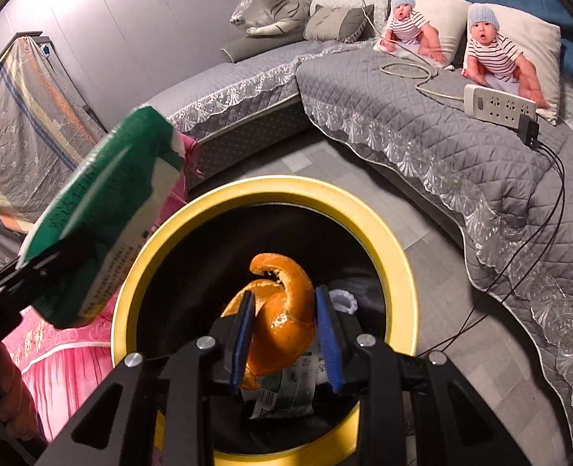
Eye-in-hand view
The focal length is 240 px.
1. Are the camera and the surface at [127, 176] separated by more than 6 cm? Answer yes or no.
Yes.
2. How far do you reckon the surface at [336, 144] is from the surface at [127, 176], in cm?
115.7 cm.
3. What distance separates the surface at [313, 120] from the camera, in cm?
98.8 cm.
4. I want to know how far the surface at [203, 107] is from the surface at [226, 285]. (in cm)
90.1 cm.
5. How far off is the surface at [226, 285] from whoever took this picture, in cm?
28.8 cm.
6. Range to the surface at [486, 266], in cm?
37.5 cm.
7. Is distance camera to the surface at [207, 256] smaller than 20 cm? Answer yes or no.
No.
